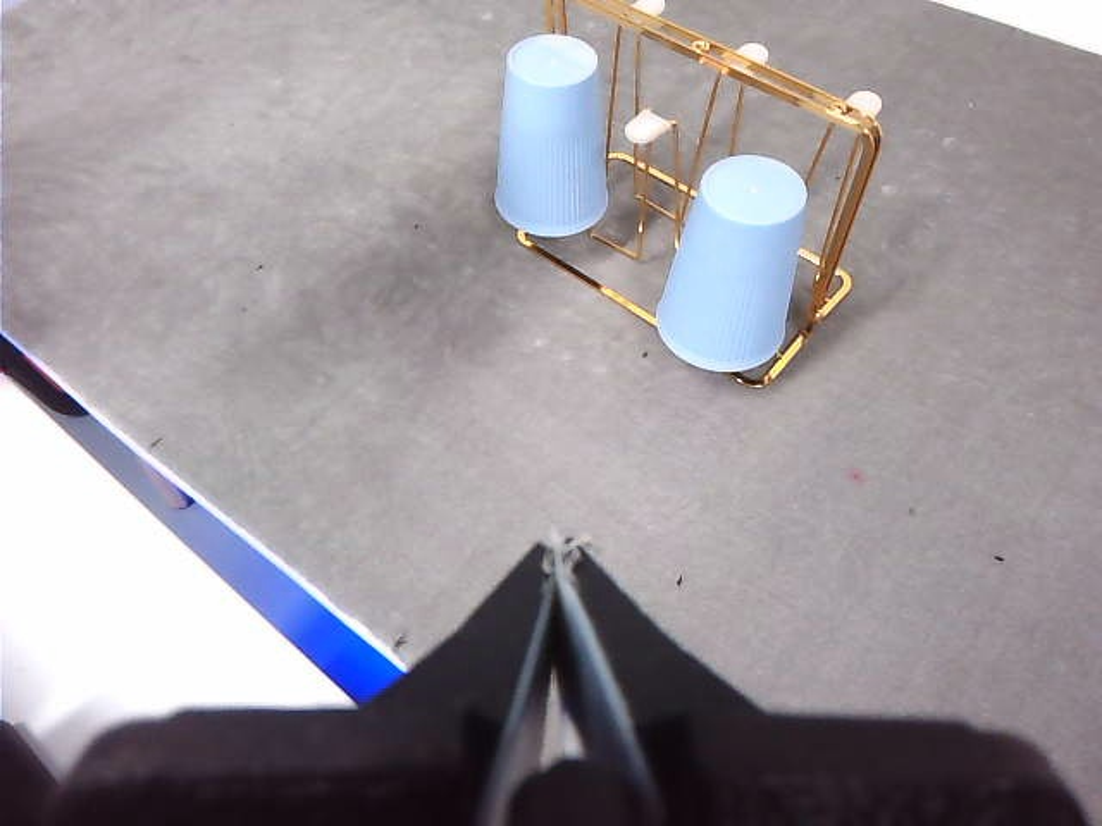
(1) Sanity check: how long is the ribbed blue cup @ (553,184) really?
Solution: 4.8 inches
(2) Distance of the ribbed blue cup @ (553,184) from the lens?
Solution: 19.6 inches
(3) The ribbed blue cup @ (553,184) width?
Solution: 2.6 inches
